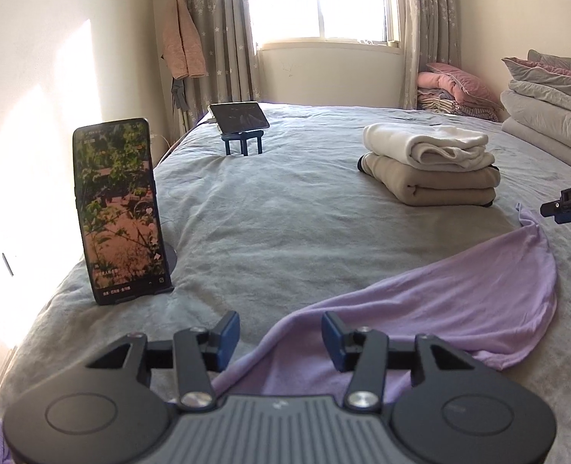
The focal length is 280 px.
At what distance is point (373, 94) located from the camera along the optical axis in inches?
88.86

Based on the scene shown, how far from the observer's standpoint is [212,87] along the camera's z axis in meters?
2.06

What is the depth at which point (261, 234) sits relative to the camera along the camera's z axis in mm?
301

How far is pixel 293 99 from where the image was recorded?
226.5 centimetres

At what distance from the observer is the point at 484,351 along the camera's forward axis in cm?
16.1

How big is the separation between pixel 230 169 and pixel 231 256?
0.859 ft

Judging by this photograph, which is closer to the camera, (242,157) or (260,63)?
(242,157)

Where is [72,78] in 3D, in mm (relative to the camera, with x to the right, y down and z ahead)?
(-964, -729, 883)

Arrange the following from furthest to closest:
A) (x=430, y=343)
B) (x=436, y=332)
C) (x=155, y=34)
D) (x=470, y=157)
1. (x=155, y=34)
2. (x=470, y=157)
3. (x=436, y=332)
4. (x=430, y=343)

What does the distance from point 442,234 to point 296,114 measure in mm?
960

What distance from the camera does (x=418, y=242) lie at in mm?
288

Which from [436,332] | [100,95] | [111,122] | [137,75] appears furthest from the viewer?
[137,75]

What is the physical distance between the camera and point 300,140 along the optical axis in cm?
69.2

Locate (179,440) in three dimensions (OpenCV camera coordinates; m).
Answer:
(-0.021, 0.042, 0.043)

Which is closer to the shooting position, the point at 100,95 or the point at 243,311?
the point at 243,311

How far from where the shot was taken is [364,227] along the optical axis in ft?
1.03

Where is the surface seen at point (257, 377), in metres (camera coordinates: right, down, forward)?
(-0.017, 0.087, 0.155)

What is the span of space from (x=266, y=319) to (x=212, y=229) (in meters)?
0.15

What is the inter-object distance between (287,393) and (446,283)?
0.578 ft

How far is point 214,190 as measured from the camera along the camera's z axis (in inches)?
15.66

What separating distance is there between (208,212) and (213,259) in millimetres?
96

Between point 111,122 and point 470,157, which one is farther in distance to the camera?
point 470,157

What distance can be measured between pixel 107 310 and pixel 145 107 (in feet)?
6.76
